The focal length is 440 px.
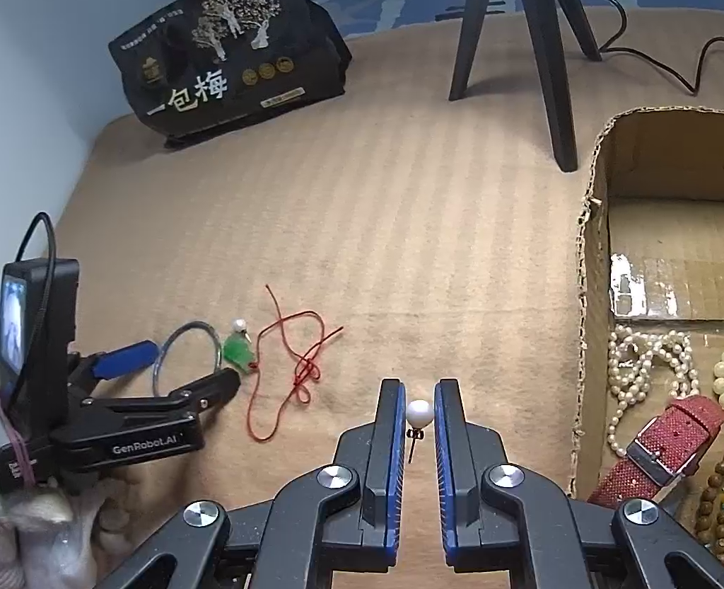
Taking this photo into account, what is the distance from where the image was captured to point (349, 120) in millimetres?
353

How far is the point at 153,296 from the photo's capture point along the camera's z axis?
34.4 centimetres

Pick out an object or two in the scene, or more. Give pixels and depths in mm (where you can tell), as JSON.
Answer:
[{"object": "pearl necklace", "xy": [643, 367]}, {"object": "pearl stud earring", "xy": [418, 415]}, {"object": "red watch strap", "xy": [674, 446], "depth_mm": 104}, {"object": "pale bead bracelet", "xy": [720, 375]}, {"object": "cardboard box", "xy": [594, 304], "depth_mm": 151}]

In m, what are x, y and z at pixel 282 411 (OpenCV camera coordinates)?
(-0.047, 0.067, 0.242)

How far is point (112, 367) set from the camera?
277mm

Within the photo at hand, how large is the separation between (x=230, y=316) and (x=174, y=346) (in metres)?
0.055

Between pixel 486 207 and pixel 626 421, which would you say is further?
pixel 486 207

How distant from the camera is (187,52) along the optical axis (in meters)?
0.360

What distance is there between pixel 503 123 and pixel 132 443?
1.012 feet

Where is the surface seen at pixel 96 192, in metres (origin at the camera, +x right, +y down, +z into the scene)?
(-0.372, -0.134, 0.510)

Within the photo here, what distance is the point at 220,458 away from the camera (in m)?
0.242

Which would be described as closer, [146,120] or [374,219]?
[374,219]

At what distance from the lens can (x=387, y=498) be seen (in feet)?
0.242

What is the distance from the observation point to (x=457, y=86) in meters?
0.312

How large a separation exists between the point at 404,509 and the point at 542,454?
0.070 metres

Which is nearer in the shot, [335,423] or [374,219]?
[335,423]

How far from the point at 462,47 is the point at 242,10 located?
0.204 meters

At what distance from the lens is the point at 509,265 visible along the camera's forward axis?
0.229 metres
